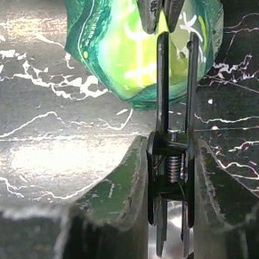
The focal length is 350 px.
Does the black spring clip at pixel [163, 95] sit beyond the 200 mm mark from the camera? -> no
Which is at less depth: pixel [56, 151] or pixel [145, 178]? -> Going with pixel [145, 178].
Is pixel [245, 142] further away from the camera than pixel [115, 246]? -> yes
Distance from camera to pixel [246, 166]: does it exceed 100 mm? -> yes
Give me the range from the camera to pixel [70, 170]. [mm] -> I'd estimate 361 mm.
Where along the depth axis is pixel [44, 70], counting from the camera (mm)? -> It's about 362 mm away.
